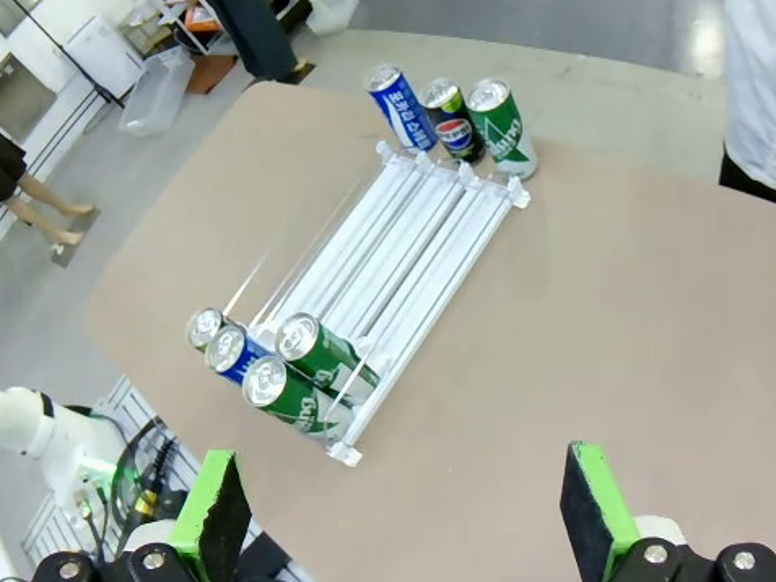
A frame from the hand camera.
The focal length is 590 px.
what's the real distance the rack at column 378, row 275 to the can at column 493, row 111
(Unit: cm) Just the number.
24.7
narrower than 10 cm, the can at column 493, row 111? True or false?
True
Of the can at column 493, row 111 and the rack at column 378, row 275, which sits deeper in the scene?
rack
